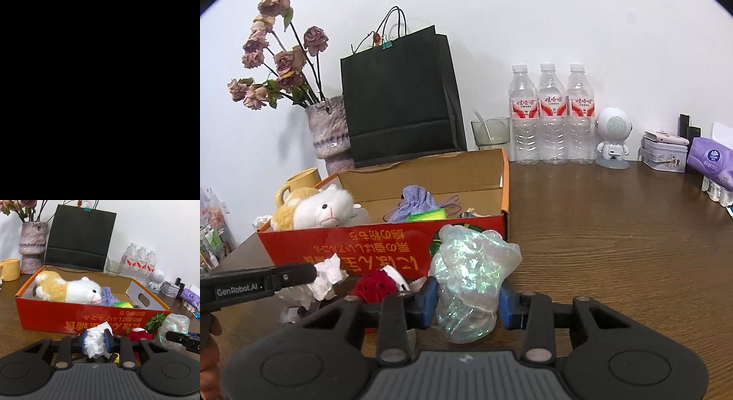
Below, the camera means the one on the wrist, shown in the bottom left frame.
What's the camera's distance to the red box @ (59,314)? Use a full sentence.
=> The camera is separated from the red box @ (59,314) by 17.6 cm.
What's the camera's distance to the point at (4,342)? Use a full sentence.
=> The camera is separated from the point at (4,342) by 13.7 cm.
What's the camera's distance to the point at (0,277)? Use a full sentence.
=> The camera is separated from the point at (0,277) by 31.1 cm.
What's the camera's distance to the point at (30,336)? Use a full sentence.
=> The camera is separated from the point at (30,336) by 17.2 cm.
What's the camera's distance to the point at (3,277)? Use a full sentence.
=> The camera is separated from the point at (3,277) by 32.1 cm.
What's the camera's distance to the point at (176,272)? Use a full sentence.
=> The camera is separated from the point at (176,272) by 66.3 cm.
